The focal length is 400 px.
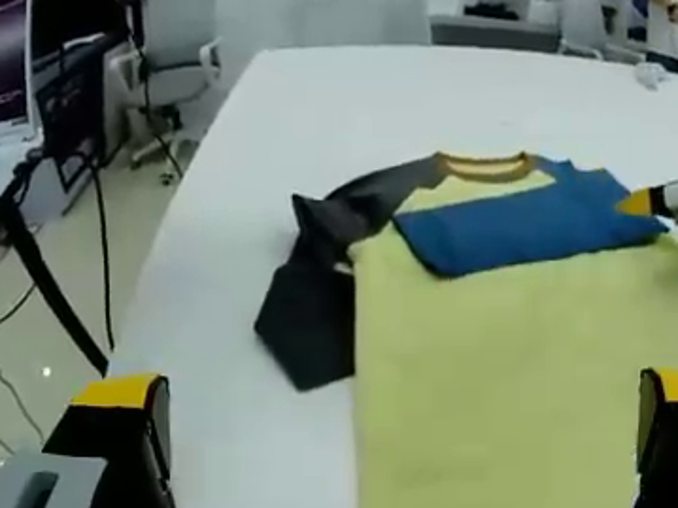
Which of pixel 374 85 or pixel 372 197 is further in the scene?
pixel 374 85

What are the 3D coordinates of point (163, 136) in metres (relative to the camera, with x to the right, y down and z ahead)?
(-1.024, -0.627, 2.068)

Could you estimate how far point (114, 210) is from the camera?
1.753 m

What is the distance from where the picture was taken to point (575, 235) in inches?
13.68

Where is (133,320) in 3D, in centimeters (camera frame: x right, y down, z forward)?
(-17.6, 6.0, 30.7)

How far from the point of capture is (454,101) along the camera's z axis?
25.84 inches

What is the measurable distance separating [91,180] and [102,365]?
1.741 meters

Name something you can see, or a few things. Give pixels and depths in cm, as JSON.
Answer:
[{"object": "yellow T-shirt", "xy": [541, 372], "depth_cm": 24.5}, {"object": "white table", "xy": [406, 104], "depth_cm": 64.0}, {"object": "dark grey sleeve", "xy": [314, 295], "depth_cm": 29.0}, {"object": "brown collar", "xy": [490, 169], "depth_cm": 46.0}]

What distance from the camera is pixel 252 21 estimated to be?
2290 millimetres

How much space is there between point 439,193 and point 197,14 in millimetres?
2046

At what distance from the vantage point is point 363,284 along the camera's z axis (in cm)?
29.9

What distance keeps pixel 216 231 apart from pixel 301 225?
0.352ft

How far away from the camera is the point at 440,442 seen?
218 millimetres

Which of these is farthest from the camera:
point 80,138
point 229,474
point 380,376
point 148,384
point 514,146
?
point 80,138

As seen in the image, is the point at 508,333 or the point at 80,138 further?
the point at 80,138

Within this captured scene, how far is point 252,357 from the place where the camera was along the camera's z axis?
281 millimetres

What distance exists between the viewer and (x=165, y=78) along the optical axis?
74.45 inches

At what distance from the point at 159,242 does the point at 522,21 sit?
2444 millimetres
